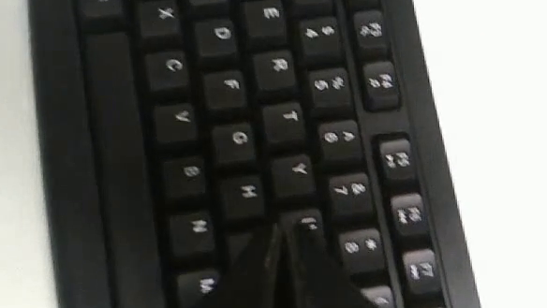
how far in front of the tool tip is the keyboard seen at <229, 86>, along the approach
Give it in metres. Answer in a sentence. In the gripper's forward direction, the gap from the tips to the keyboard seen at <229, 86> measures 0.064m.
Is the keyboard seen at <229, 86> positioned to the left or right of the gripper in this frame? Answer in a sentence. Relative to the end effector, the keyboard seen at <229, 86> falls on the left.
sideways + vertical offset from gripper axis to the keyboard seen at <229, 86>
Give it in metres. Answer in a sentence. To line the gripper up with the keyboard seen at <229, 86> in its own frame, it should move 0.018m left and 0.037m up.
